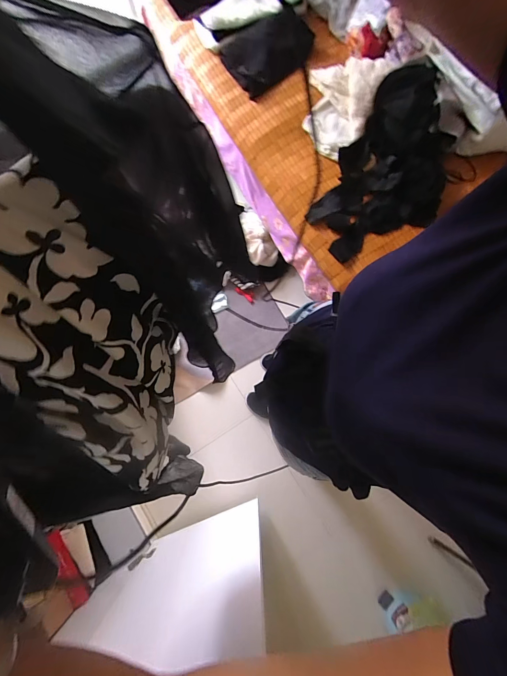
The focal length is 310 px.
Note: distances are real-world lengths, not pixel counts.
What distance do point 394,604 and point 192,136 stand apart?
1703 mm

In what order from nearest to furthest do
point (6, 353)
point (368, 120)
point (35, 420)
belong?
1. point (6, 353)
2. point (35, 420)
3. point (368, 120)

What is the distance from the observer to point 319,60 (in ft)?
3.734

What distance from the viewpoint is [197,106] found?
1264mm

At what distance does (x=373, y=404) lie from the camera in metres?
0.234

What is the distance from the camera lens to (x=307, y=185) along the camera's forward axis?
108.7 centimetres

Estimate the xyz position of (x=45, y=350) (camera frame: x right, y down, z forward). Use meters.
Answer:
(-0.142, 0.009, 0.209)

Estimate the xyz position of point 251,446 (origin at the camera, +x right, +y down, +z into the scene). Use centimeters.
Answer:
(-0.9, 47.3, 134.1)

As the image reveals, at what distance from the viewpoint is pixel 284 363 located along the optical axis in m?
0.438

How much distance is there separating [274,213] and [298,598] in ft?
5.200

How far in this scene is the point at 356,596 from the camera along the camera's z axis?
4.209 ft

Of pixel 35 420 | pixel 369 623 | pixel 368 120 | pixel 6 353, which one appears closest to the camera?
pixel 6 353

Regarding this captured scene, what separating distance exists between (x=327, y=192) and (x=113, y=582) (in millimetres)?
1543

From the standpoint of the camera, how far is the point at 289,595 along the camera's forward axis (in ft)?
4.177

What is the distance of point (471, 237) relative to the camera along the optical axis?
0.678ft

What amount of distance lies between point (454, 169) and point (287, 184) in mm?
588

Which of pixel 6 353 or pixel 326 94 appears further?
pixel 326 94

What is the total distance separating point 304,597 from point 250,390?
0.879 m

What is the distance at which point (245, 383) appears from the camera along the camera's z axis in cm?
142.9

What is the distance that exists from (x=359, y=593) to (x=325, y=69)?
81.18 inches

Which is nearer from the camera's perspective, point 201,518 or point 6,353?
point 6,353

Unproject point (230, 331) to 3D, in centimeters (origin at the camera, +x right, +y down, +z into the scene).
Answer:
(-10.7, -3.1, 144.6)
